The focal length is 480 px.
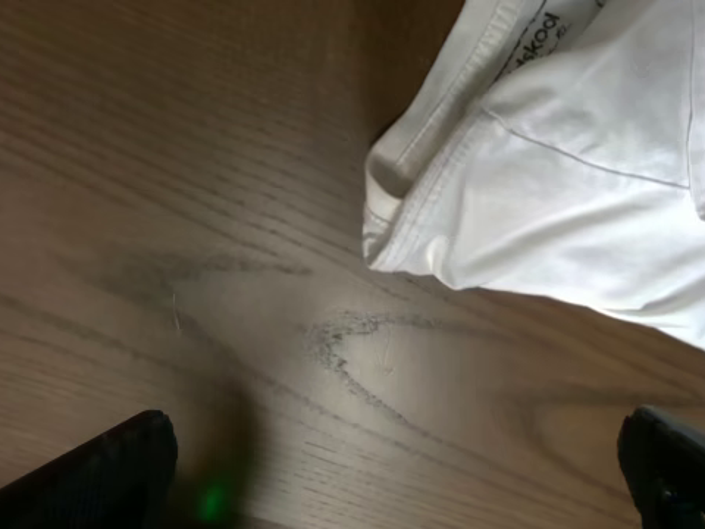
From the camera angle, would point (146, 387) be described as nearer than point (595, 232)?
No

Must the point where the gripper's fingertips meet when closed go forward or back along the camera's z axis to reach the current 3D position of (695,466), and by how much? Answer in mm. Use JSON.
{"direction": "back", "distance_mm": 27}

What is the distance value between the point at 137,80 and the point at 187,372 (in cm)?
14.2

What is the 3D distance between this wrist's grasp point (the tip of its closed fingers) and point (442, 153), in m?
0.121

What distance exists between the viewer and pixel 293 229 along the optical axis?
0.225 m

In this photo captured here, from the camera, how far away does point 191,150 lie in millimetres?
216

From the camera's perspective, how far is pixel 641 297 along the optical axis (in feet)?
0.707

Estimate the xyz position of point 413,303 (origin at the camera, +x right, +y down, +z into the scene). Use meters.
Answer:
(0.030, 0.019, 0.232)

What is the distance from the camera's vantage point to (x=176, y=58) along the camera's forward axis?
0.204m

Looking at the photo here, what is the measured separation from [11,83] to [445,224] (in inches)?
7.54

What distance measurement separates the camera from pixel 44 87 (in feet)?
0.699

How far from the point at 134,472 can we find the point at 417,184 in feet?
0.455

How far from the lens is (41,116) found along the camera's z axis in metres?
0.217

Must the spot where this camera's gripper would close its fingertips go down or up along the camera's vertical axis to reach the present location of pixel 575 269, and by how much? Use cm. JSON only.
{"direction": "up", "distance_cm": 3.2}

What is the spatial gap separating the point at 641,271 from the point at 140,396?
0.262 metres

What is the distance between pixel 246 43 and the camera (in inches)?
7.83

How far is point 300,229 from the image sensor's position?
0.224 meters

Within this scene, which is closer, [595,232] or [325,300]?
[595,232]

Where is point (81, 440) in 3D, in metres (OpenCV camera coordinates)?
(-0.149, 0.097, 0.277)

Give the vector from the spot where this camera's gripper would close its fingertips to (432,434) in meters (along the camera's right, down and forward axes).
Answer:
(0.036, 0.059, 0.163)

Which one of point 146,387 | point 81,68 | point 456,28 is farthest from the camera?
point 146,387

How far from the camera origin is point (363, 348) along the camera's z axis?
0.796 ft

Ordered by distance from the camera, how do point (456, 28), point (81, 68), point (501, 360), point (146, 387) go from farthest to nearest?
point (146, 387) → point (501, 360) → point (81, 68) → point (456, 28)

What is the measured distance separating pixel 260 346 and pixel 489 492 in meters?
0.157

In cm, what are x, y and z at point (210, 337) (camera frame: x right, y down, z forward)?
(-7.1, 3.7, 24.8)

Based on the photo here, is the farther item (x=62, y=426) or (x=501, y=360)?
(x=62, y=426)

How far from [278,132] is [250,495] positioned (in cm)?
20.6
